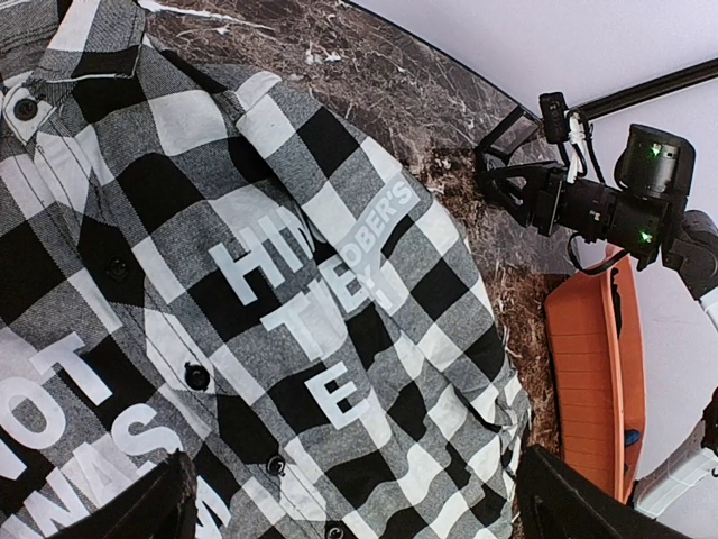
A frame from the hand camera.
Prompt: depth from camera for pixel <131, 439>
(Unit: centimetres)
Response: 14.2 centimetres.

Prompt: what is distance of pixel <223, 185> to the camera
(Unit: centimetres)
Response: 20.1 centimetres.

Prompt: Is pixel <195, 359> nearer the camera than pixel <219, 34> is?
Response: Yes.

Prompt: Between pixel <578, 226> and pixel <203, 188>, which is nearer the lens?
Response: Pixel <203, 188>.

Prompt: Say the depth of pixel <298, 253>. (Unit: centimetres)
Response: 21.2 centimetres.

